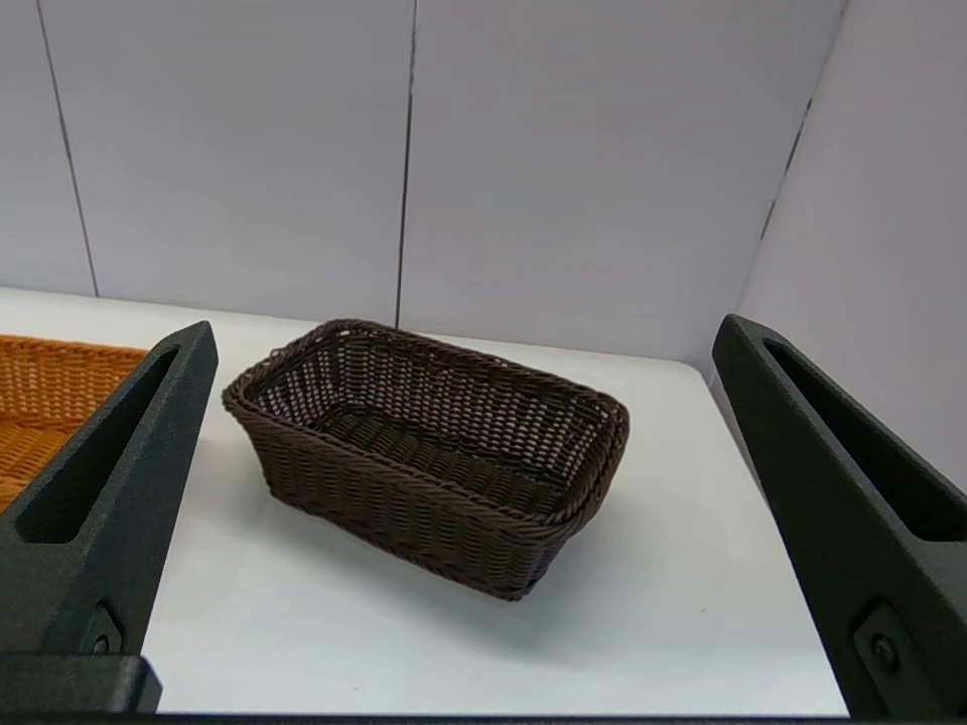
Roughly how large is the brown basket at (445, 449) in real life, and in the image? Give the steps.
Actual size ≈ 28.7 cm
Edge pixels: (237, 379), (595, 512)
Size in pixels = √((595 - 237)² + (512 - 379)²) = 382 px
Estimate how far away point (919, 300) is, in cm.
43.2
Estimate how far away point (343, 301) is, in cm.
79.3
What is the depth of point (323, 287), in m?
0.786
